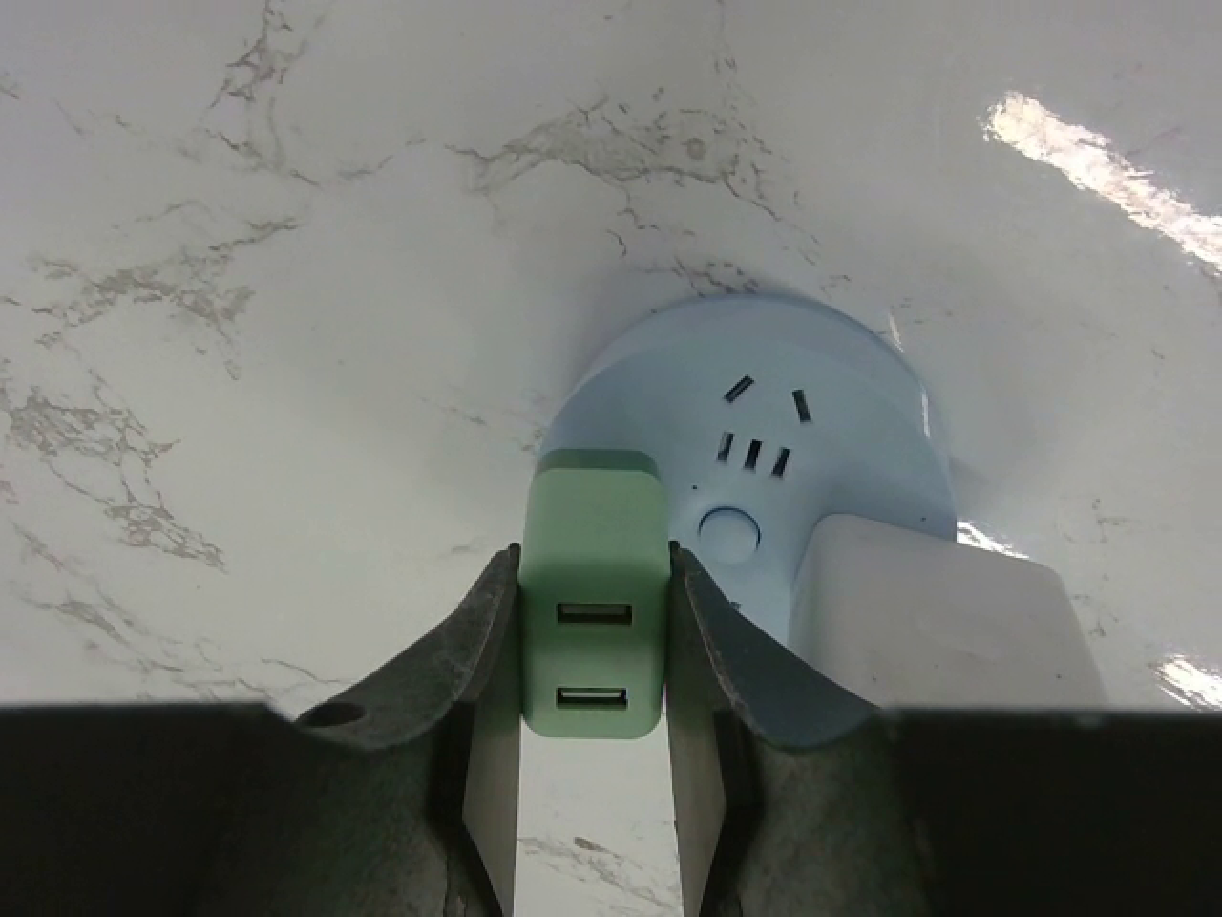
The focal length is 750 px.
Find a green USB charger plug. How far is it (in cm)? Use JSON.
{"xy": [596, 549], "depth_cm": 12.6}
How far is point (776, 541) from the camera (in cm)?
16.5
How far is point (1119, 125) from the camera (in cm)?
14.3
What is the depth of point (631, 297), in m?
0.19
